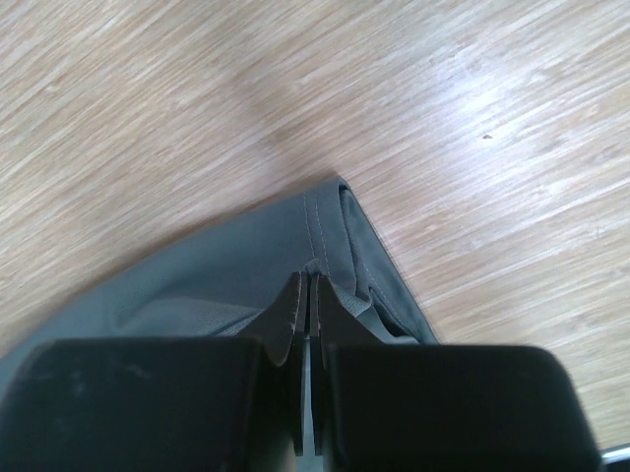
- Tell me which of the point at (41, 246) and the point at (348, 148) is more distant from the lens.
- the point at (41, 246)
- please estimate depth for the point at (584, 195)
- around 19.5 centimetres
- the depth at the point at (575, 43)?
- around 16.9 centimetres
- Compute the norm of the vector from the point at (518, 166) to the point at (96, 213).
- around 23.0 centimetres
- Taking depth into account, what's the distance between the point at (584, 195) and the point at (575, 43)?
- around 7.3 centimetres
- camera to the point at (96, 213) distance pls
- around 22.0 centimetres
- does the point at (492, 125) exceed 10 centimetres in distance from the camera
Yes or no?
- yes
